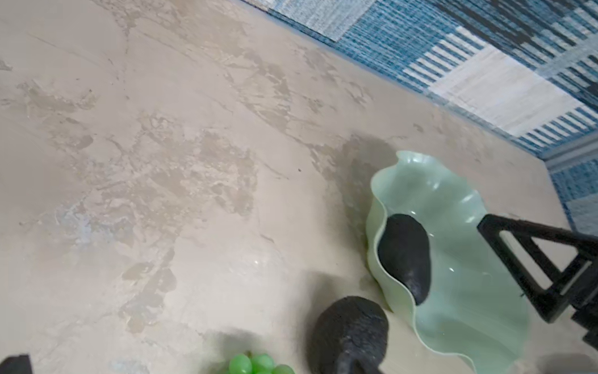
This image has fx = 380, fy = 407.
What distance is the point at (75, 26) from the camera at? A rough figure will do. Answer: 34cm.
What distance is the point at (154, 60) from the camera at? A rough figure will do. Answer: 39cm.
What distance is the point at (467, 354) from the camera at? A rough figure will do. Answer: 46cm.
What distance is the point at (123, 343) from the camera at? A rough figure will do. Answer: 28cm.
